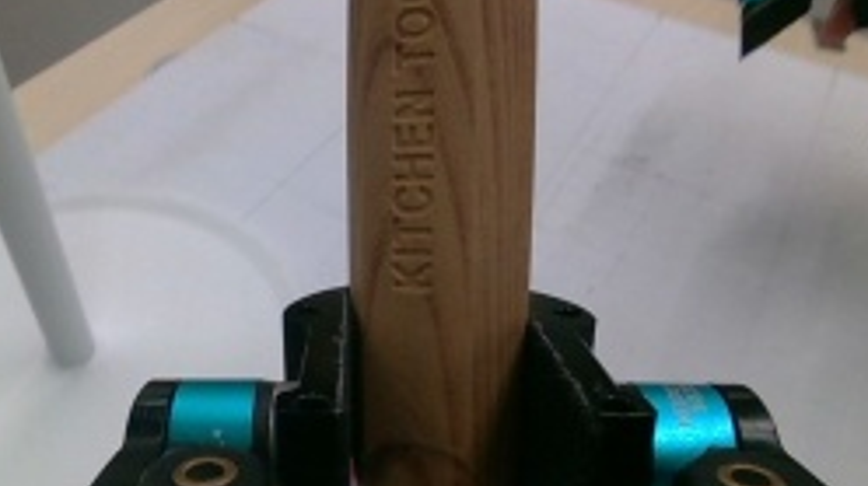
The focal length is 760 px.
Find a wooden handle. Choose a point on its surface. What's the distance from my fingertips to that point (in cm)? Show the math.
Where the fingertips would meet: pixel (427, 361), depth: about 11.2 cm
Wooden handle: pixel (442, 54), depth: about 8.4 cm
Forward = object depth - fingertip depth = 8.4 - 11.2 = -2.8 cm
Right of the fingertips: about -0.1 cm
Down from the fingertips: about -3.6 cm
Distance = sqrt(forward^2 + right^2 + down^2) = sqrt((-2.8)^2 + (-0.1)^2 + (-3.6)^2) = 4.6 cm
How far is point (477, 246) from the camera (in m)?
0.088
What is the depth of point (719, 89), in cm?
51.6
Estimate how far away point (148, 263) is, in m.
0.361
